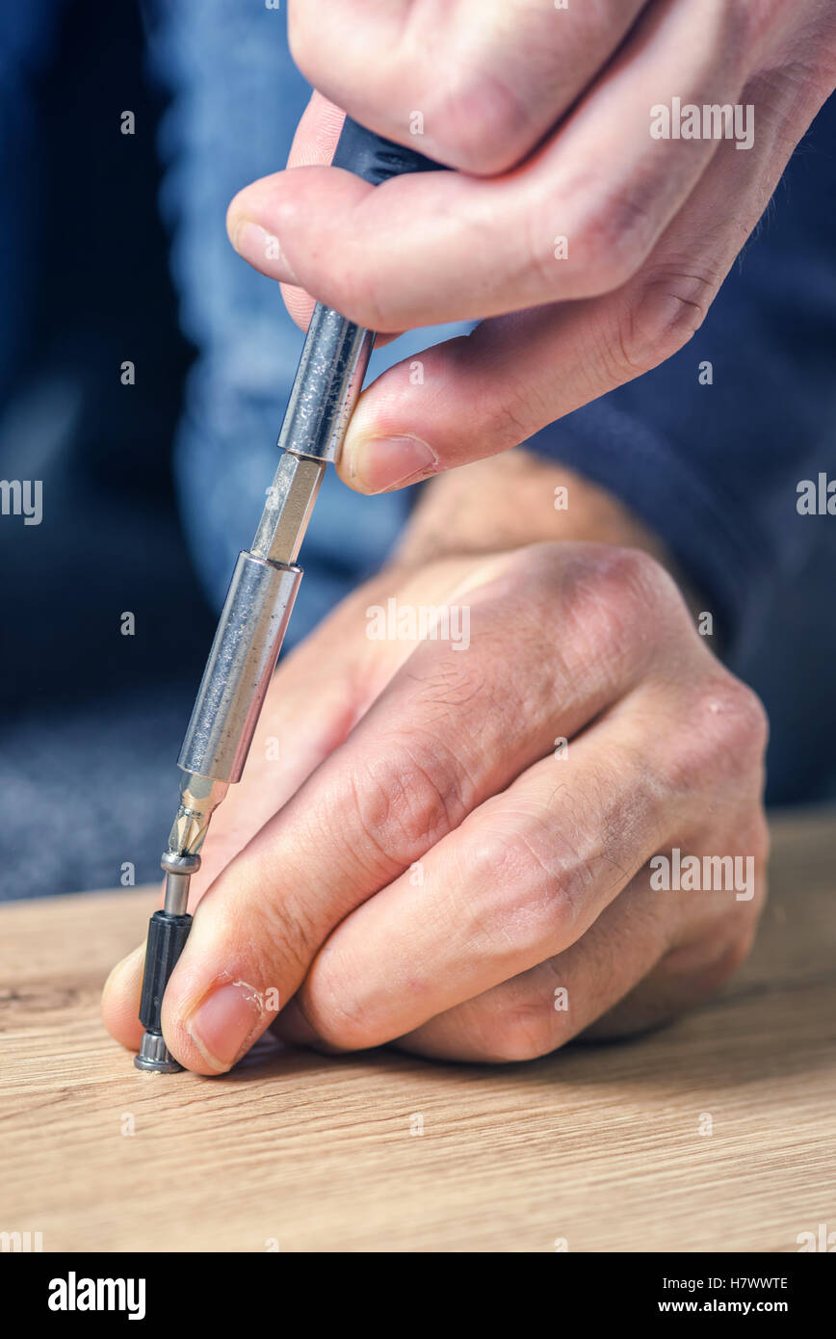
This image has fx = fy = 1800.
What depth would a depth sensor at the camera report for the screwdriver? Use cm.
28.8 centimeters.
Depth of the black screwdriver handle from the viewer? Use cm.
26.6 centimeters.
